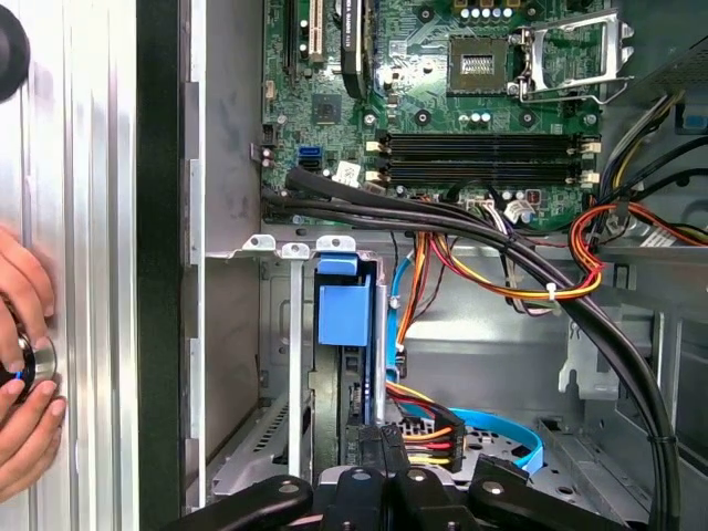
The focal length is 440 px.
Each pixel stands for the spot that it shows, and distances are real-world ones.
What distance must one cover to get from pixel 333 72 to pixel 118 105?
0.604 feet

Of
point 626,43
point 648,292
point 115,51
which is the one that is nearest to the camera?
point 648,292

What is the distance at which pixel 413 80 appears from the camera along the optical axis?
0.320 meters

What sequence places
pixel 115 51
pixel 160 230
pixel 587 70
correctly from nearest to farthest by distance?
1. pixel 160 230
2. pixel 587 70
3. pixel 115 51

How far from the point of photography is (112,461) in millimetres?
377

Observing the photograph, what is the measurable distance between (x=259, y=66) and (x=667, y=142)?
304mm

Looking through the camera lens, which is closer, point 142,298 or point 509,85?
point 142,298

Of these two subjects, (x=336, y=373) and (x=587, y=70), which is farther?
(x=587, y=70)

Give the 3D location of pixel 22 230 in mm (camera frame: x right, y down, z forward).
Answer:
(-285, -34, 372)

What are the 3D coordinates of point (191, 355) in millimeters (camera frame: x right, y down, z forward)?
(-70, 37, 188)

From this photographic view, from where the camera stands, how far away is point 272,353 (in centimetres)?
35.0

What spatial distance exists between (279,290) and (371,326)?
0.539 ft

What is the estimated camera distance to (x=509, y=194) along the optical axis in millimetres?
307

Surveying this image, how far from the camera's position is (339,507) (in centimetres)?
9.5

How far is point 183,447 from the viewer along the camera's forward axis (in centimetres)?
18.7

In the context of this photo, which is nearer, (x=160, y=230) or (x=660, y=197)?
(x=160, y=230)

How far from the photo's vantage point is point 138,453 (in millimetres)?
185

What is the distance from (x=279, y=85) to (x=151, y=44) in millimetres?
161

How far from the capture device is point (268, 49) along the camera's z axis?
12.91 inches

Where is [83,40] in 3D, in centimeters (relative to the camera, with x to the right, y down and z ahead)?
(-22.5, -19.1, 36.0)

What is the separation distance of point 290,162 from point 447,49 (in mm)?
141

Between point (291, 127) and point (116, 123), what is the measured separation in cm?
15.4

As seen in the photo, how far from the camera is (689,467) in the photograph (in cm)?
20.8
